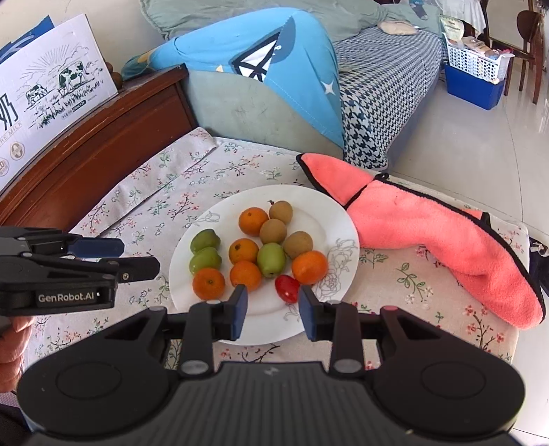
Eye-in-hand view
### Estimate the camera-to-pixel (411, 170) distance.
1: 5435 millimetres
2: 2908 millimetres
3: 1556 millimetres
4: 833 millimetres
4: 833 millimetres

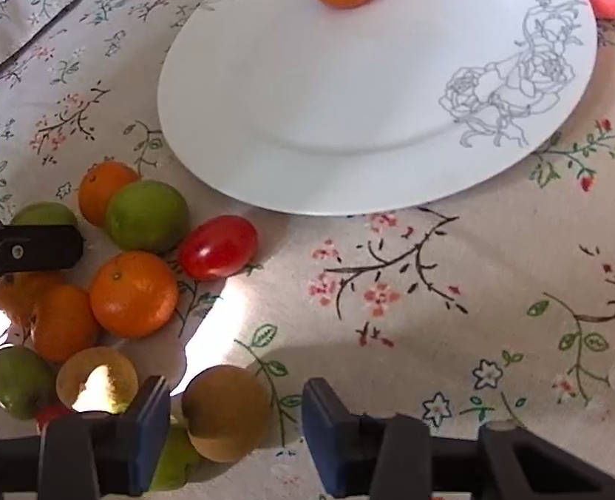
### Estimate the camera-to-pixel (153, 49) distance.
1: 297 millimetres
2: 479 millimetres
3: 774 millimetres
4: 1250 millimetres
1: 297 millimetres

